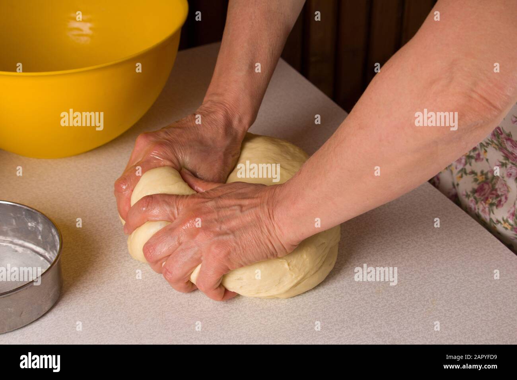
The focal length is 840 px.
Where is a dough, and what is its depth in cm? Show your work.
Pixel: (272, 270)
Edge pixels: (149, 170), (331, 268)
Size in pixels = √((331 − 149)² + (268 − 170)²) = 207 px
Real size ≈ 19.0 cm
Depth = focal length × real size ÷ size in pixels = 840 × 19.0 ÷ 207 = 77.1 cm
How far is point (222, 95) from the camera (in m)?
0.872
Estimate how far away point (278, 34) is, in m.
0.879
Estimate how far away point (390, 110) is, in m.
0.630
